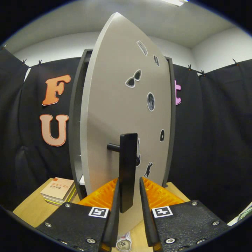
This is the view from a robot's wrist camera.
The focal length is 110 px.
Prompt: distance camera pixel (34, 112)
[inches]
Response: ~30.8 inches.

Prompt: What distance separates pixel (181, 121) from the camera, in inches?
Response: ~38.8 inches.

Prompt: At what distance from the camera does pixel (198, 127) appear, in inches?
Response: ~38.8 inches.

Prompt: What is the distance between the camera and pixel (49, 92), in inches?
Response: ~31.6 inches.

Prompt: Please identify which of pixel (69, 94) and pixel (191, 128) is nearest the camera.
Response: Pixel (69, 94).

